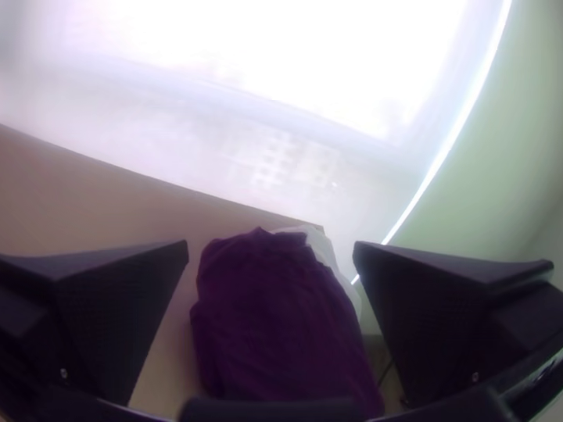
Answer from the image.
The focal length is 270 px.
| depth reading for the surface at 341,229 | 86.9 cm |
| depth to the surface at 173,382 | 26.6 cm |
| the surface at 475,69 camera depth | 53.8 cm |
